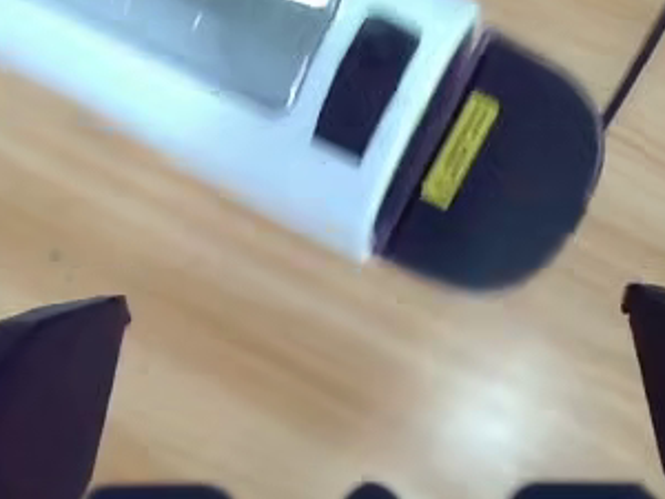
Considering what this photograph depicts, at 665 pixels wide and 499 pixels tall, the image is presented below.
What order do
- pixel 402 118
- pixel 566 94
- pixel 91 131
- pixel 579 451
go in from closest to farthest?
pixel 402 118 < pixel 566 94 < pixel 579 451 < pixel 91 131

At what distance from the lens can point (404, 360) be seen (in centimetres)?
44.0

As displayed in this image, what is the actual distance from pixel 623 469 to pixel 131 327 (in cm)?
35.2

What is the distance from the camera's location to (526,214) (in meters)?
0.271

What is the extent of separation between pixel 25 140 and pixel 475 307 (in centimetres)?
32.7

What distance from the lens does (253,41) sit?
0.233 metres

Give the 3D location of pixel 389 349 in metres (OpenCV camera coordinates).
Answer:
(0.038, 0.068, 0.442)

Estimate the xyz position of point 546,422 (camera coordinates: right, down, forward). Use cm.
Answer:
(14.4, 11.6, 42.6)

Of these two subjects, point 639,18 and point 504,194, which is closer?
point 504,194

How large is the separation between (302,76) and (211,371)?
10.97 inches

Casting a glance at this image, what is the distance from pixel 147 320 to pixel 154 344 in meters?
0.018

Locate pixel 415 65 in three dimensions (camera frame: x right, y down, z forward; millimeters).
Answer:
(27, -60, 223)

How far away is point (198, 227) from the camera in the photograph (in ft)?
1.515

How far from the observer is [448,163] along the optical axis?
27.5cm

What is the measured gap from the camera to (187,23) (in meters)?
0.237

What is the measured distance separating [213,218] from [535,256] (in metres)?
0.253

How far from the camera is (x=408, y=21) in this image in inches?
8.89

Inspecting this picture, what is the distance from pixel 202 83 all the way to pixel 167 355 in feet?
0.879

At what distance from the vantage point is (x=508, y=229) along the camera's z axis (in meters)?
0.272

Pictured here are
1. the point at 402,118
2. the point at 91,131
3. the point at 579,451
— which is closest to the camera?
the point at 402,118

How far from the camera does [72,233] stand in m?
0.473

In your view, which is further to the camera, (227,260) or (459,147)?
(227,260)
